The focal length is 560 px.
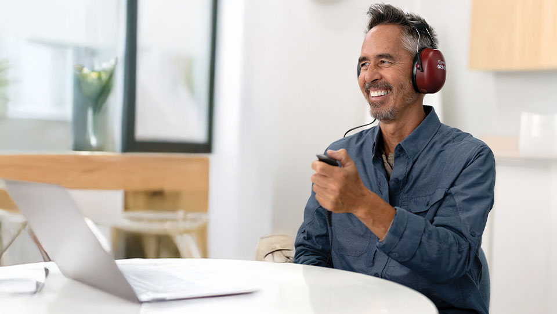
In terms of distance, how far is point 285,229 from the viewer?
311 cm

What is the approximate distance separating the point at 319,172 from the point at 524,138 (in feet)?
6.10

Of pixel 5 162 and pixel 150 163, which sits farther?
pixel 150 163

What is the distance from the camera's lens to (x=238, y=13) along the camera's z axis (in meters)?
2.96

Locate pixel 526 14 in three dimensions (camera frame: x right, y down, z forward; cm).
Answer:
(116, -66, 262)

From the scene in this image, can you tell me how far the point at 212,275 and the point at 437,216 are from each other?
0.55m

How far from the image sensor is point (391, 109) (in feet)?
5.01

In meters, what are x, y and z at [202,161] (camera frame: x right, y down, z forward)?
(-0.40, 0.02, 2.97)

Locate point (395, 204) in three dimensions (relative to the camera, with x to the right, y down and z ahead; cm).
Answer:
(29, 12, 138)

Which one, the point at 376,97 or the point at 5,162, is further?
the point at 5,162

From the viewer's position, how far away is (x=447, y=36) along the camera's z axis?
316 cm

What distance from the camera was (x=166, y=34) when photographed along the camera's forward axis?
2938 millimetres

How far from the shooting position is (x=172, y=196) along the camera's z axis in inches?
114

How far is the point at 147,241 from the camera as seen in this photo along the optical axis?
287 centimetres

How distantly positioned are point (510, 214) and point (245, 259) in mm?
1328

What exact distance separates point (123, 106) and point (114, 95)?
108mm

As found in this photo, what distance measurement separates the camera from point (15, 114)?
2.64 m

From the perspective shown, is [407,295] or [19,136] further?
[19,136]

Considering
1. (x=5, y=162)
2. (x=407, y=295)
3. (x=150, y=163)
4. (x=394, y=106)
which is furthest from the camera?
(x=150, y=163)

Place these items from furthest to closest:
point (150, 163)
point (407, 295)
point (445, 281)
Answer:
point (150, 163), point (445, 281), point (407, 295)

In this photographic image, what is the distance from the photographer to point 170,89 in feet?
9.73

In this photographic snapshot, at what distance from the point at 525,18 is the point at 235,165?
1.58 m

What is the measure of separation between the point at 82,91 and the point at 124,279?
84.0 inches
